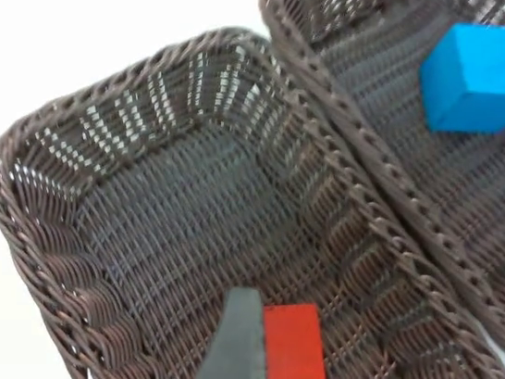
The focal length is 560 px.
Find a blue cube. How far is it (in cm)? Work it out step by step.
Pixel: (466, 79)
Edges: (462, 23), (462, 132)
Size in the image = 132 - 23 = 109 px
Real size ≈ 7.1 cm
Distance from the camera = focal length · real size / size in the image = 560 · 7.1 / 109 = 36.5 cm
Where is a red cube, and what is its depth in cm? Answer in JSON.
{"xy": [294, 344], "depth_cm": 28.9}
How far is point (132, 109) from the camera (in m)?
0.351
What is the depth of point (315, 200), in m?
0.350
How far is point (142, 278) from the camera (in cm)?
34.9
